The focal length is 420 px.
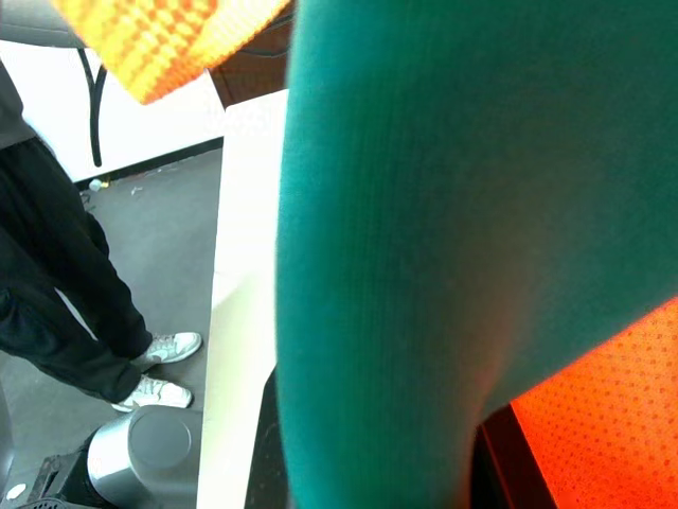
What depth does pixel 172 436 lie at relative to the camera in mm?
364

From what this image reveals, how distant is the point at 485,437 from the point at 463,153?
0.041 meters

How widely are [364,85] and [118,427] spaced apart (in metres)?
0.383

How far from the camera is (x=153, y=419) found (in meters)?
0.362

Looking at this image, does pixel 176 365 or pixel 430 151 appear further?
pixel 176 365

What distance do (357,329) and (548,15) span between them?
4.1 centimetres

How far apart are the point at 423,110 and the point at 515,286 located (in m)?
0.027

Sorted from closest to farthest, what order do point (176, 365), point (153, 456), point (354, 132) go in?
point (354, 132)
point (153, 456)
point (176, 365)

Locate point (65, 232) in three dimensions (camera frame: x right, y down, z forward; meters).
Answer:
(-0.537, -0.042, 0.827)

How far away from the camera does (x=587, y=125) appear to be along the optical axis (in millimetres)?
50

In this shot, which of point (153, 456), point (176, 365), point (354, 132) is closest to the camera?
point (354, 132)

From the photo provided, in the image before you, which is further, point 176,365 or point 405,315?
point 176,365

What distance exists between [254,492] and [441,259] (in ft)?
0.141

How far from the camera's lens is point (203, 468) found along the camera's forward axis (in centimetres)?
22.6

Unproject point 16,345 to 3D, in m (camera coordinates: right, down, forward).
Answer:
(-0.613, 0.176, 0.796)

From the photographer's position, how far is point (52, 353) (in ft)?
2.756

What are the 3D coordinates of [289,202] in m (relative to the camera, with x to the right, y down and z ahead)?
(-0.005, -0.006, 0.050)

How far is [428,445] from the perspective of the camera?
0.054 metres

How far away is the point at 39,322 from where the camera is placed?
2.635 feet

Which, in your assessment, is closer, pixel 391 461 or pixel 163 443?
pixel 391 461

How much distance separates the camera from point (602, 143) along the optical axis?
51 millimetres

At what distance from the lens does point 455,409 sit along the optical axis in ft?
0.181

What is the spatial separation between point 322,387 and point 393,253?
19mm
